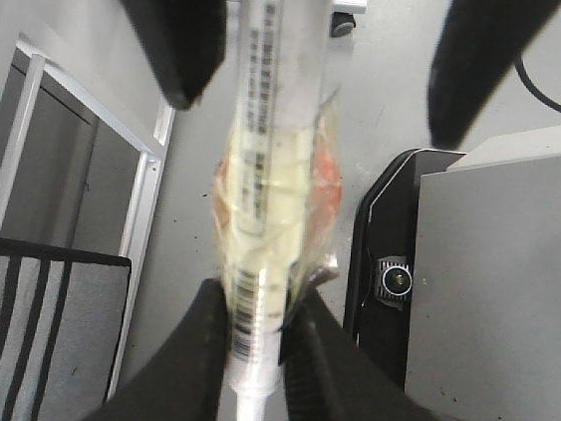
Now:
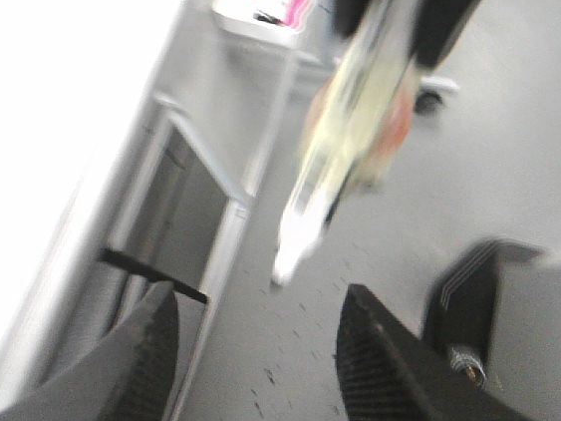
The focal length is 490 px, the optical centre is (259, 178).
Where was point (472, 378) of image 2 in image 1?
[401, 285]
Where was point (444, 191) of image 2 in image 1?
[362, 111]
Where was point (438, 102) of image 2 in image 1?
[351, 21]
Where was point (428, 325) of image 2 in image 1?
[357, 243]
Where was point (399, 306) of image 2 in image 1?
[330, 229]
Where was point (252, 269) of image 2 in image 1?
[183, 215]
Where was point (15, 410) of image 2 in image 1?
on the gripper
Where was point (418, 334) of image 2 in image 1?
[349, 252]
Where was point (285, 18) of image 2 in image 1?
out of view
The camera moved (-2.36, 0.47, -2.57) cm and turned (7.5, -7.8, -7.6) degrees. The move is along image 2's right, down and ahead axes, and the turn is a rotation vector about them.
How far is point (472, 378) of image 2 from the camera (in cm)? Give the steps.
In image 1: (401, 285)
Lens distortion: small
Without the rotation = (401, 285) rotated by (-7.5, 7.8, 7.6) degrees = (463, 386)
Disparity in x = 463 − 472 = -9 px, too small to triangulate
Depth ≈ 77.2 cm
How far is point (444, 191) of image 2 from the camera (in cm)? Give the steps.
In image 1: (362, 111)
Lens distortion: small
Without the rotation = (362, 111) rotated by (-7.5, 7.8, 7.6) degrees = (437, 193)
Disparity in x = 437 − 444 = -7 px, too small to triangulate
Depth ≈ 107.4 cm
